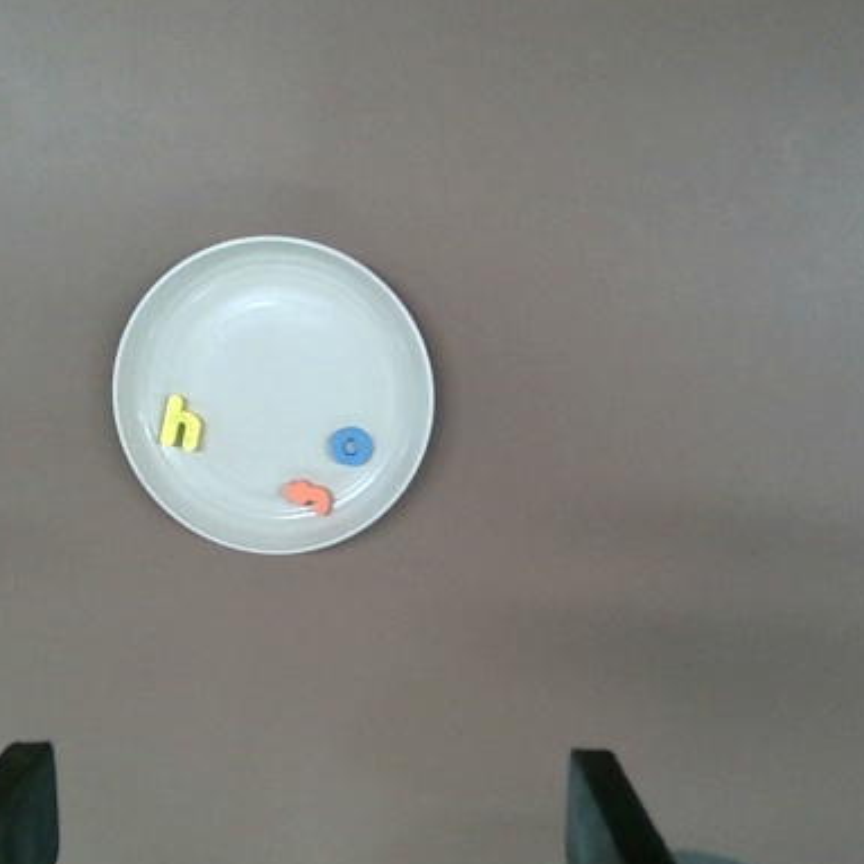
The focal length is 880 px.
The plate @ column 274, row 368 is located 16.2 inches from the end effector's fingertips.
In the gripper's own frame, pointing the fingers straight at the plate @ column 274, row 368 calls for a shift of 2.0 inches to the left and 2.6 inches up.
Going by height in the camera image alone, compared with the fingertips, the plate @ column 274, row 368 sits higher.
